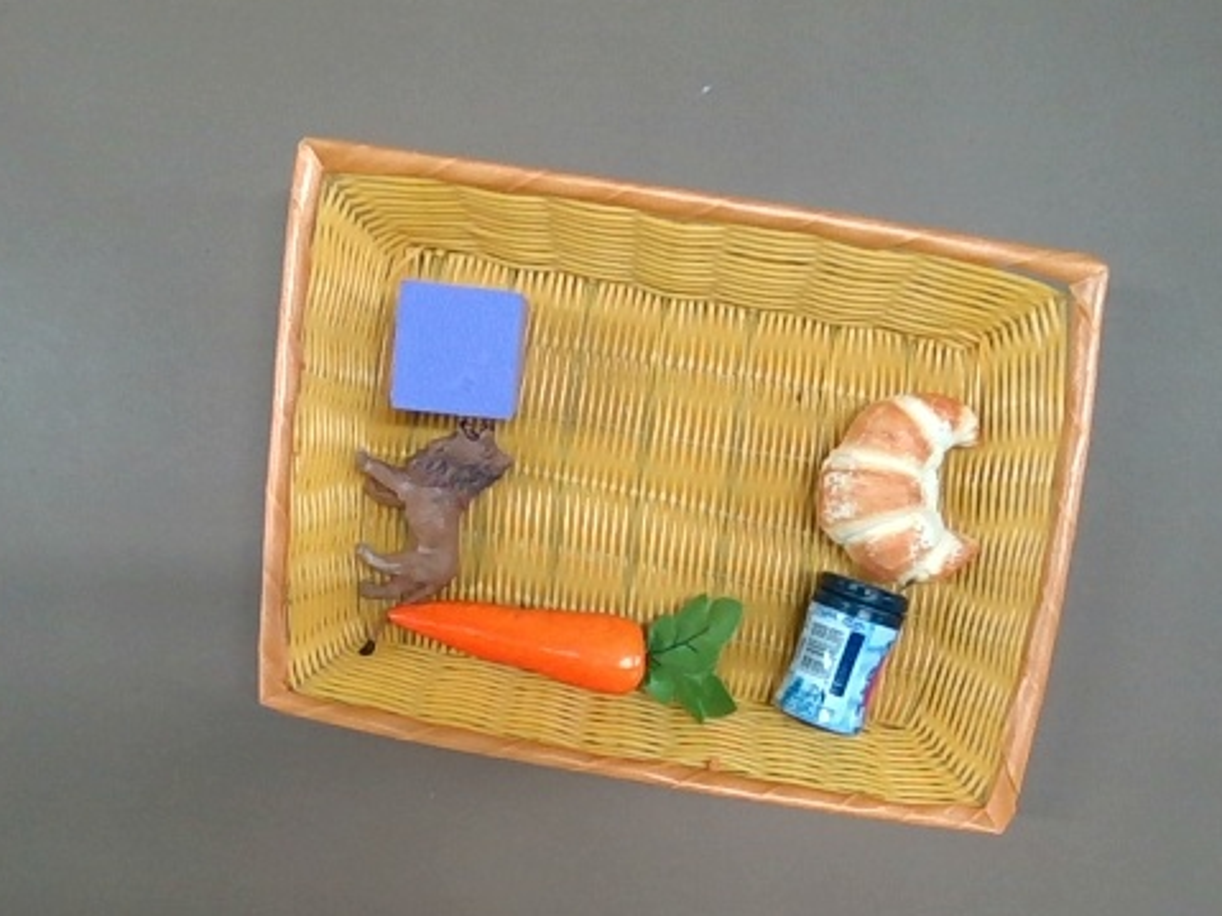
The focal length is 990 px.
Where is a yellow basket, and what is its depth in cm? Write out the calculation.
Position in the image: (713, 338)
Endpoints: (275, 430), (1070, 547)
Span in pixels = √((1070 - 275)² + (547 - 430)²) = 804 px
Real span ≈ 39.3 cm
Depth = focal length × real span / span in pixels = 990 × 39.3 / 804 = 48.4 cm
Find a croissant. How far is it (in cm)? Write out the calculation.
Position in the image: (881, 473)
Endpoints: (898, 399), (898, 583)
Span in pixels = 583 - 399 = 184 px
Real span ≈ 9.4 cm
Depth = focal length × real span / span in pixels = 990 × 9.4 / 184 = 50.6 cm
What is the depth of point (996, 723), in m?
0.509
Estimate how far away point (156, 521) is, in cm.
56.2
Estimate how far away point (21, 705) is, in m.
0.579
